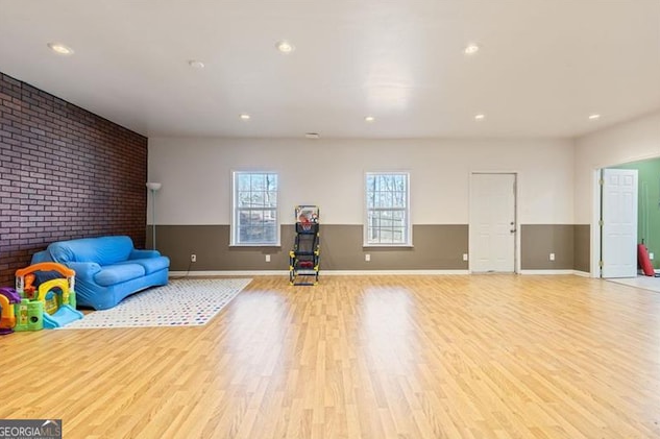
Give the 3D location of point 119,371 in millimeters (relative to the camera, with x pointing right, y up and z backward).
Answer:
(-1528, -1105, -2213)

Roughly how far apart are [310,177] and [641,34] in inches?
183

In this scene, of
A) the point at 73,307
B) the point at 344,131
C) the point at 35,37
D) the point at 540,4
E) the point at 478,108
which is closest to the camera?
the point at 540,4

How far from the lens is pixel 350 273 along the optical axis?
600 centimetres

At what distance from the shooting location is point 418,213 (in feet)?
19.8

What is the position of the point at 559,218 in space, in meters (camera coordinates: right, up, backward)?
(4.59, 0.02, -6.06)

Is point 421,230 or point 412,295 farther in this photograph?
point 421,230

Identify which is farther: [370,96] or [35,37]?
[370,96]

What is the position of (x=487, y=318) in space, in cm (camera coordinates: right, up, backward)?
(176, -110, -338)

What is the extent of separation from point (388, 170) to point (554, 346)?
4061mm

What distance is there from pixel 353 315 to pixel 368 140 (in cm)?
371

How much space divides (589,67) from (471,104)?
4.17 ft

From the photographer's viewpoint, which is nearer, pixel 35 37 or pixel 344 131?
pixel 35 37

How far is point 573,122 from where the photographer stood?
4.94m

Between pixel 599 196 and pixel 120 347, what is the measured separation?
7.57m

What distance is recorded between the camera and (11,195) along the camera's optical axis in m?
3.39

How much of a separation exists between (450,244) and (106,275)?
5639mm

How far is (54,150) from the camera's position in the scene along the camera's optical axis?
3.94m

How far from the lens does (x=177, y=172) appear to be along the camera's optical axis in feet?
19.6

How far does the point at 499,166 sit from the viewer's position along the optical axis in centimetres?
603

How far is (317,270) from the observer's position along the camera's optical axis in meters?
5.30

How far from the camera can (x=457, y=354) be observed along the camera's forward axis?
2488mm

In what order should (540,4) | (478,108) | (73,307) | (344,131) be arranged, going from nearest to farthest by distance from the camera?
(540,4) → (73,307) → (478,108) → (344,131)
